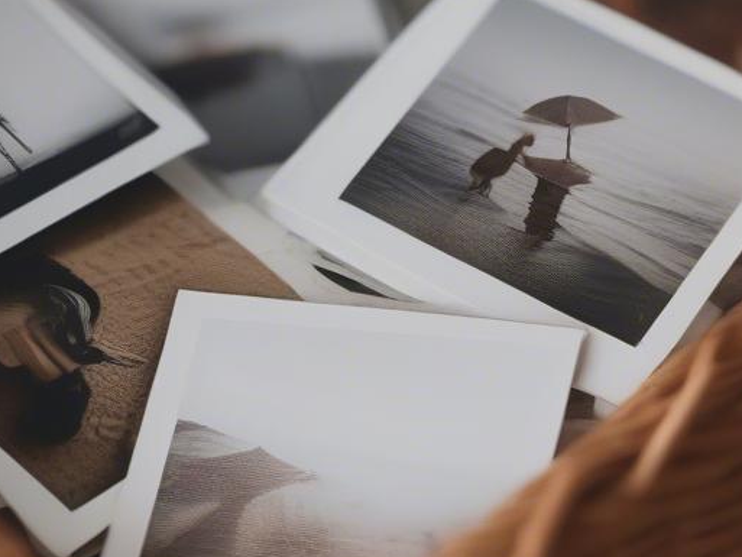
range to the beach photograph seen at (334, 447): 573 mm
